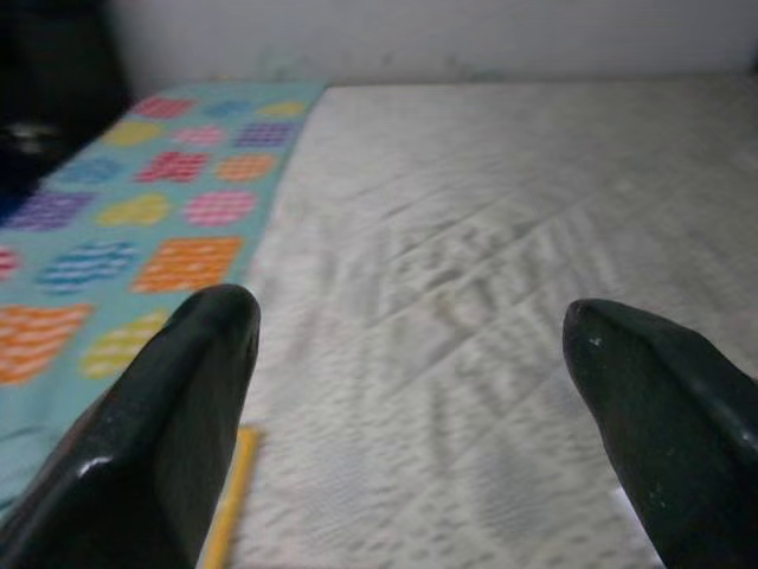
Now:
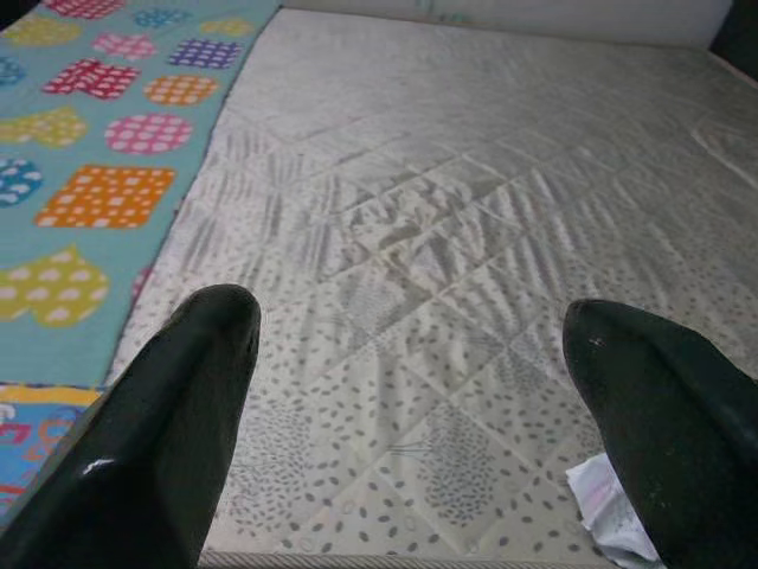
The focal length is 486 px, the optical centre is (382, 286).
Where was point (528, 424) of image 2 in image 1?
[577, 448]
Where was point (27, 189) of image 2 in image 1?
[123, 262]
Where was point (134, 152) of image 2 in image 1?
[207, 224]
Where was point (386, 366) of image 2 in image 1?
[437, 398]
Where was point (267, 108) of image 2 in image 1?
[319, 175]
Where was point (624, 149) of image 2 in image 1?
[665, 179]
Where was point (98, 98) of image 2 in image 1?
[177, 182]
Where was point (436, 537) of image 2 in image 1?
[488, 555]
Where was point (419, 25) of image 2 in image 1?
[456, 86]
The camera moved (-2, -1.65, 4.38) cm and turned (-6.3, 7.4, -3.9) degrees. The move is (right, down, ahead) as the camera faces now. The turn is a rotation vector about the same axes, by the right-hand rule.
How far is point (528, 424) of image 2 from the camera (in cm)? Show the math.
Match in image 1: (577, 448)
Lens distortion: small
Corrected for the turn = (577, 448) rotated by (6.3, -7.4, 3.9) degrees = (494, 395)
Shift in x = 494 - 528 = -34 px
Pixels from centre = 494 - 382 = 112 px
Depth = (focal length * move right - pixels from centre * move ahead) / shift = (486 * (-2) - 112 * 4.38) / (-34) = (-972 - 490.56) / (-34) = -1462.56 / (-34) = 43.0 cm
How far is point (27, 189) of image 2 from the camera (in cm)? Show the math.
Match in image 1: (123, 262)
Lens distortion: small
Corrected for the turn = (123, 262) rotated by (6.3, -7.4, 3.9) degrees = (36, 182)
Shift in x = 36 - 27 = 9 px, too small to triangulate
Depth ~ 61.2 cm
